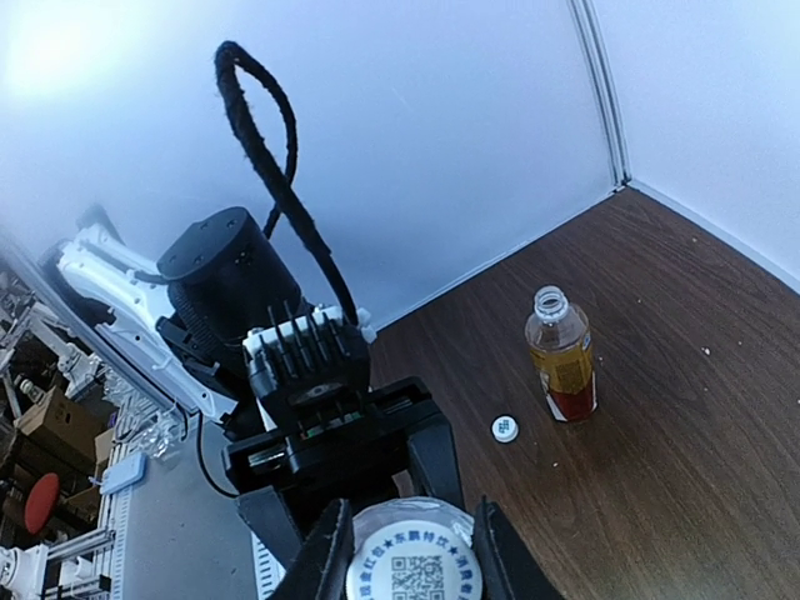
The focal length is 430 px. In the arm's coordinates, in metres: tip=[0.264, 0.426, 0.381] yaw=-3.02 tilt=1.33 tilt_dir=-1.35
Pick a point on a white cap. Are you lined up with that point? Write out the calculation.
White cap: at (504, 428)
Where the gripper would land, going straight down: (412, 524)
Offset right in the image ≈ -0.024 m (measured parallel to the ground, though from here the point appears right of the landing spot)
Offset up in the image ≈ 0.243 m
Image right, in the arm's axes = (cos(yaw), sin(yaw)) = (cos(-3.02), sin(-3.02)) = (-0.993, -0.121)
Image up, in the arm's axes = (-sin(yaw), cos(yaw)) = (0.121, -0.993)
Move = offset right * image right + offset up * image up = -0.024 * (-0.993, -0.121) + 0.243 * (0.121, -0.993) = (0.053, -0.238) m
New position = tip + move = (0.264, 0.426) + (0.053, -0.238) = (0.317, 0.188) m
Distance to move = sqrt(0.053^2 + (-0.238)^2) = 0.244 m
Lined up (within 0.02 m)? 0.244 >= 0.02, so no
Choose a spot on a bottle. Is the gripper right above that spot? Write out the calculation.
Bottle: at (556, 328)
Where the gripper would land, going straight down: (412, 524)
Offset right in the image ≈ 0.063 m
Offset up in the image ≈ 0.237 m
Image right, in the arm's axes = (cos(yaw), sin(yaw)) = (cos(-3.02), sin(-3.02)) = (-0.993, -0.121)
Image up, in the arm's axes = (-sin(yaw), cos(yaw)) = (0.121, -0.993)
Move = offset right * image right + offset up * image up = 0.063 * (-0.993, -0.121) + 0.237 * (0.121, -0.993) = (-0.034, -0.243) m
New position = tip + move = (0.264, 0.426) + (-0.034, -0.243) = (0.230, 0.183) m
Distance to move = sqrt((-0.034)^2 + (-0.243)^2) = 0.245 m
Lined up (within 0.02 m)? 0.245 >= 0.02, so no
